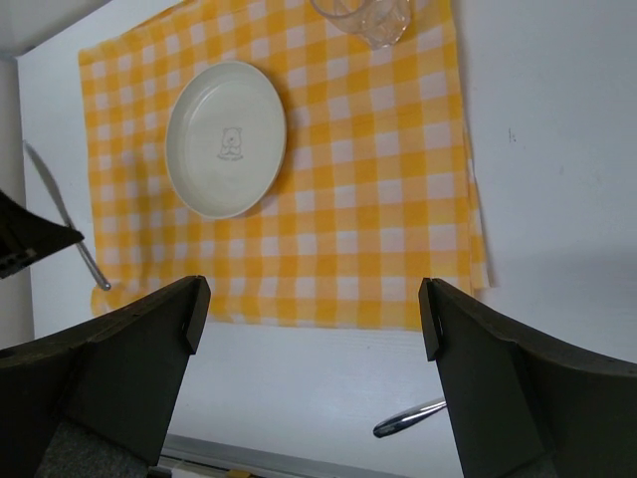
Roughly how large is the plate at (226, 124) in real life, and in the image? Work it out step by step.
True size ~ 19.7 cm
Edge pixels: (225, 62), (225, 217)
Apparent size = 217 - 62 = 155 px
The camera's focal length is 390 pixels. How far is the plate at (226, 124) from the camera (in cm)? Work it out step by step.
Distance = focal length * true size / apparent size = 390 * 19.7 / 155 = 49.6 cm
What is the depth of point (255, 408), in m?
0.50
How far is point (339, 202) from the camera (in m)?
0.44
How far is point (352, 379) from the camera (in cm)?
43.7
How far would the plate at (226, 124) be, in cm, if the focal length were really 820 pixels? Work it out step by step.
Distance = focal length * true size / apparent size = 820 * 19.7 / 155 = 104.2 cm
